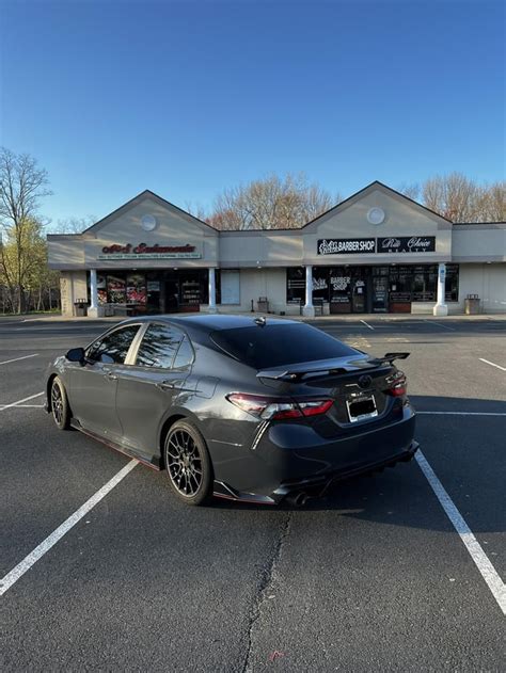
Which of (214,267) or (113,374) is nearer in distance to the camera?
(113,374)

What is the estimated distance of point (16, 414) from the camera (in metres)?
7.09

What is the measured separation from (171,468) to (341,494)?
148 cm

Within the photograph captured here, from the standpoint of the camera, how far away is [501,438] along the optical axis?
5.75 metres

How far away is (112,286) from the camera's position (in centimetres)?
3253

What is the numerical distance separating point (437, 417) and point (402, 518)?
3288 millimetres

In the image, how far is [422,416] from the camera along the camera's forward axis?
6.73 meters

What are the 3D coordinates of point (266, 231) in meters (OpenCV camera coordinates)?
(0.83, -6.49, 29.98)

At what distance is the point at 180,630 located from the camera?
2.54 metres

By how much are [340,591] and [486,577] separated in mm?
925

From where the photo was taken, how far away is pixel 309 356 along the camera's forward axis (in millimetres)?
4188

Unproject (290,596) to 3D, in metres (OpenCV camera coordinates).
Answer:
(0.22, 1.52, 2.82)

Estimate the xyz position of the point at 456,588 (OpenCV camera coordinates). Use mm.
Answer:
(1211, 1500, 2879)

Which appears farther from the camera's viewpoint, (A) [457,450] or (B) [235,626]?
(A) [457,450]

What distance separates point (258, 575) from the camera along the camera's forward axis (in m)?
3.04

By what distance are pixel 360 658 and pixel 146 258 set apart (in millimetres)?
29343

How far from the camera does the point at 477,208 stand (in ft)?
181

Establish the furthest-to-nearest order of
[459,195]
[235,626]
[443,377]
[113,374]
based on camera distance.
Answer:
[459,195], [443,377], [113,374], [235,626]

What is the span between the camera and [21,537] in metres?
3.54

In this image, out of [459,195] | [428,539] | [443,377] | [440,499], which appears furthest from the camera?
[459,195]

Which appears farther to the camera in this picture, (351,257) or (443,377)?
(351,257)

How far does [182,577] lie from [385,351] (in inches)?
445

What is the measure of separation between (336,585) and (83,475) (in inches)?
109
